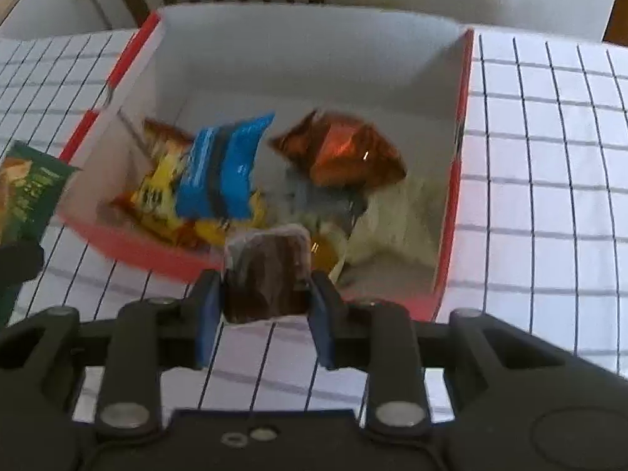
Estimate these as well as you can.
- To pass between the dark snack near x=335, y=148 and the blue packet near x=213, y=188 without going around either, which side of the blue packet near x=213, y=188 should the fingers skim past, left or right?
- right
- If someone denied that the blue packet near x=213, y=188 is farther from the camera than the green packet near x=19, y=208, would they be right or wrong?
- wrong
- Would pulling the blue packet near x=213, y=188 toward the dark snack mean dragging it to the left in the image?
- no
- With only the camera's flash lighting them and equally reflective surfaces, which should I tell someone will look brighter, the green packet near x=19, y=208 or the dark snack?
- the green packet
